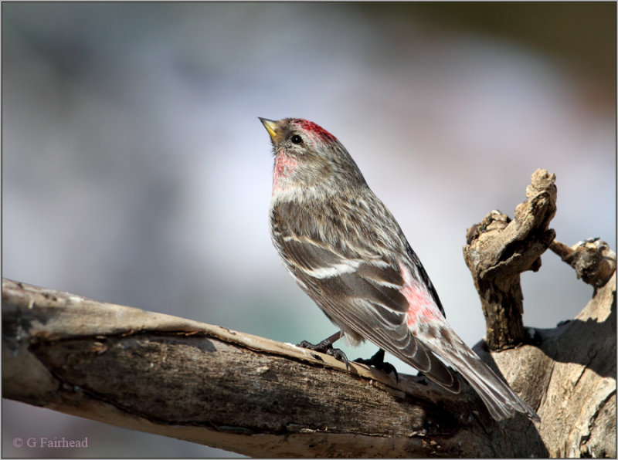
Estimate the actual length of the redpoll bird @ <364, 264>. I need it in cm.
My estimate is 12.7 centimeters.
Estimate the actual length of the broken branch stub @ <510, 258>. I need it in cm.
My estimate is 5.5 centimeters.
What's the broken branch stub @ <510, 258>'s width in cm?
2.4 centimeters or so.
